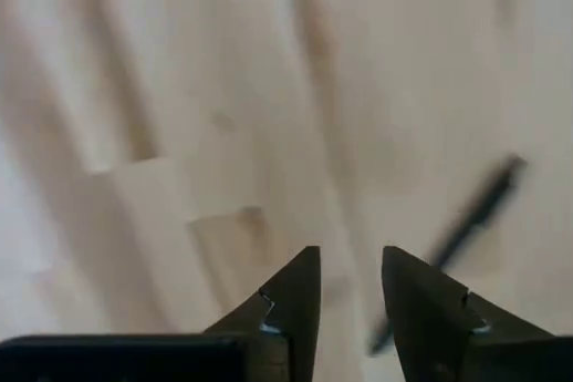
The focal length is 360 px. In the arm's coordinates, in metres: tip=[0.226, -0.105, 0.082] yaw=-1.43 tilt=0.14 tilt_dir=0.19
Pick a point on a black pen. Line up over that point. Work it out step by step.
Black pen: pixel (468, 226)
Going straight down, the gripper lands at: (344, 196)
Gap right in the picture ~ 0.078 m
Gap up in the picture ~ -0.020 m
Picture right, in the arm's axes = (cos(yaw), sin(yaw)) = (cos(-1.43), sin(-1.43)) = (0.140, -0.990)
Picture up, in the arm's axes = (-sin(yaw), cos(yaw)) = (0.990, 0.140)
Move = gap right * picture right + gap up * picture up = 0.078 * (0.140, -0.990) + (-0.020) * (0.990, 0.140) = (-0.009, -0.080) m
Goal = tip + move = (0.226, -0.105) + (-0.009, -0.080) = (0.217, -0.185) m
Length of the move = sqrt((-0.009)**2 + (-0.080)**2) = 0.081 m
Lined up before moving (within 0.02 m)? 0.081 >= 0.02, so no
